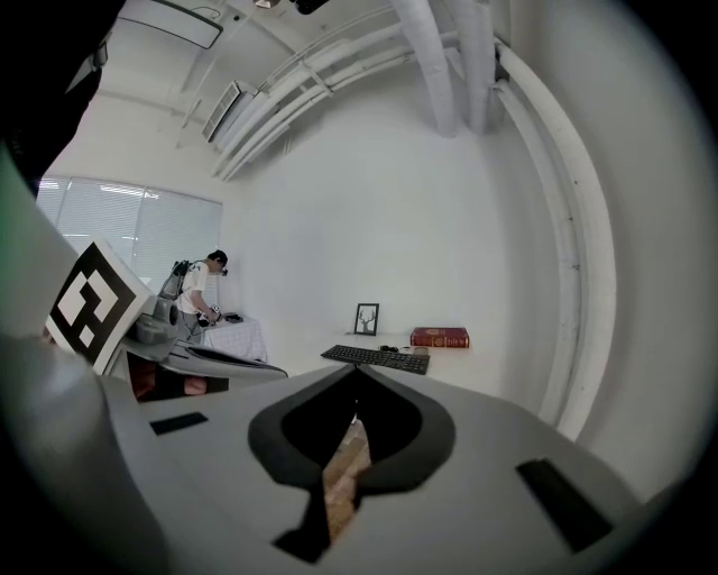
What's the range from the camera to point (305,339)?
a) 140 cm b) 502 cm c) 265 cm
a)
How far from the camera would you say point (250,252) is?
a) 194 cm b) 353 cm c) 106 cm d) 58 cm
a)
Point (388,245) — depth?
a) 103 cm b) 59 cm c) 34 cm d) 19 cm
a)
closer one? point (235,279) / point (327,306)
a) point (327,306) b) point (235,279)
a)
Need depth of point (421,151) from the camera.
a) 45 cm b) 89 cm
b)
